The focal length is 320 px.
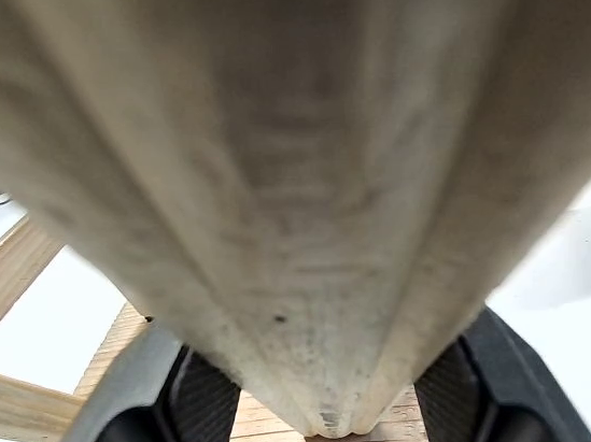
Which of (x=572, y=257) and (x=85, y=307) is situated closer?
(x=572, y=257)

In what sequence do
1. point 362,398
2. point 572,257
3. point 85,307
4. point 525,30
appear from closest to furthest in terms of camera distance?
point 525,30 → point 362,398 → point 572,257 → point 85,307

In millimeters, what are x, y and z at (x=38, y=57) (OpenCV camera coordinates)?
(-26, -16, 35)

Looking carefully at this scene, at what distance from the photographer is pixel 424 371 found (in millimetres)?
68

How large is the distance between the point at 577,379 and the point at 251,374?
7.54 inches

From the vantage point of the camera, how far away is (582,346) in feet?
0.57

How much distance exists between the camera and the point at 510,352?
2.23 inches

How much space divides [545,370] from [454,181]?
0.136ft

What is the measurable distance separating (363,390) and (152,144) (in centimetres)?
6.4

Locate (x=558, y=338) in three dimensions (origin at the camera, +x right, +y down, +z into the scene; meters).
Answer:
(0.155, 0.069, 0.180)

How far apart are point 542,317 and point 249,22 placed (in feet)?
0.78

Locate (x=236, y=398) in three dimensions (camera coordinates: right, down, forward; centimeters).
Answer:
(-1.4, 4.3, 7.7)

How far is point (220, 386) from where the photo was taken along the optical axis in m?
0.07

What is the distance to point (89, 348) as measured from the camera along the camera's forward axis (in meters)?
0.28

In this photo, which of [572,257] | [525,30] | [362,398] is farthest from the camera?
[572,257]

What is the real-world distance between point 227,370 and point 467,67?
0.225 ft

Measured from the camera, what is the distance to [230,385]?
2.94 inches

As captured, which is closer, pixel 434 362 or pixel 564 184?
pixel 564 184

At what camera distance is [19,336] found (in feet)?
1.02

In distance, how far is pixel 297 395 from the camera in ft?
0.24

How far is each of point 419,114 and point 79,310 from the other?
369 mm

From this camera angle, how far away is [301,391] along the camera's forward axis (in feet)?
0.23
